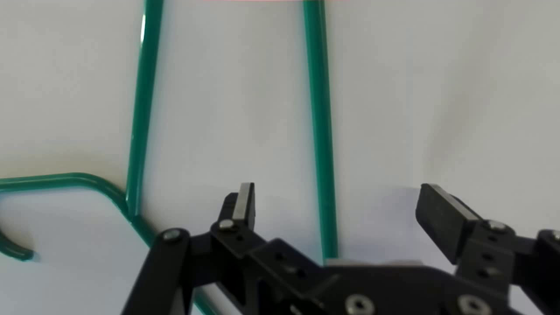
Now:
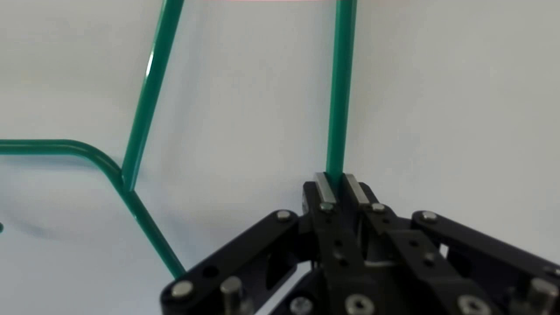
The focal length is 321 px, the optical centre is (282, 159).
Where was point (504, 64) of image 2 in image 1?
[496, 114]
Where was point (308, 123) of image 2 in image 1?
[295, 170]
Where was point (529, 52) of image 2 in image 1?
[522, 102]
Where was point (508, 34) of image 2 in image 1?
[499, 85]
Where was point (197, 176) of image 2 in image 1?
[185, 219]
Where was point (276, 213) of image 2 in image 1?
on the gripper
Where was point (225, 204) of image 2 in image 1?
hidden
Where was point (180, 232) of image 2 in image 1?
hidden
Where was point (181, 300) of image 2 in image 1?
on the gripper
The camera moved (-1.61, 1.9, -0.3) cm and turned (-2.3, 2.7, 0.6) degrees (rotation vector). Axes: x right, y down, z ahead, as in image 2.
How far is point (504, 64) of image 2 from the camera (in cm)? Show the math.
Same point in image 1: (496, 114)
Lens distortion: small
Corrected for the turn = (496, 114) rotated by (2.3, -2.7, -0.6) degrees = (476, 100)
Shift in y = 100 - 64 = 36 px
Pixels from centre = 100 - 159 = -59 px
Depth = (focal length * move down - pixels from centre * move ahead) / shift = (321 * 1.9 - (-59) * (-0.3)) / 36 = (609.9 - 17.7) / 36 = 592.2 / 36 = 16.5 cm
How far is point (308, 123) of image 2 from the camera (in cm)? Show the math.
Same point in image 1: (295, 170)
Lens distortion: small
Corrected for the turn = (295, 170) rotated by (2.3, -2.7, -0.6) degrees = (280, 157)
Shift in y = 157 - 123 = 34 px
Pixels from centre = 157 - 159 = -2 px
Depth = (focal length * move down - pixels from centre * move ahead) / shift = (321 * 1.9 - (-2) * (-0.3)) / 34 = (609.9 - 0.6) / 34 = 609.3 / 34 = 17.9 cm
